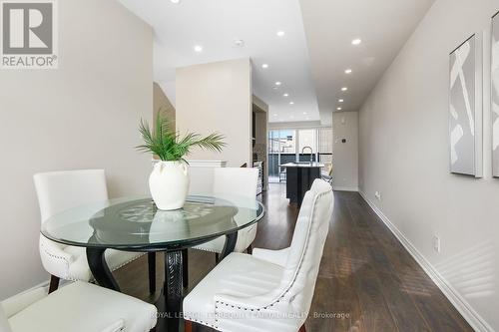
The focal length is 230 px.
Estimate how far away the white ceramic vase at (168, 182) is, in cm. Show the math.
Endpoints: (168, 161), (168, 210)
True size: about 31.6 cm
Size in the image = 210 - 161 = 49 px
Distance = focal length * true size / size in the image = 230 * 31.6 / 49 = 148.3 cm
